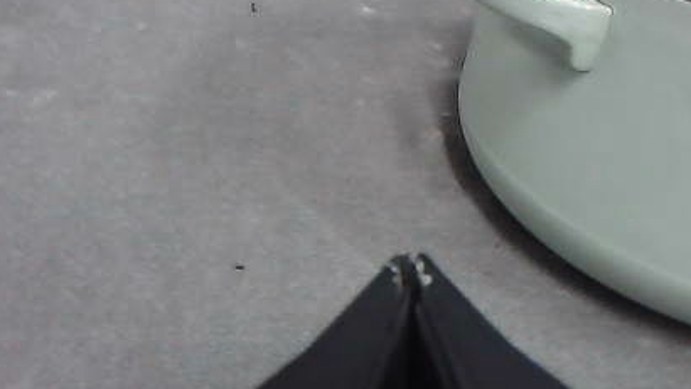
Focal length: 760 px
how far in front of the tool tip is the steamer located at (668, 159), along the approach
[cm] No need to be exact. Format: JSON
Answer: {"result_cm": 13}
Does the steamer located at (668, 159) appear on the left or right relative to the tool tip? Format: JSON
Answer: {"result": "right"}
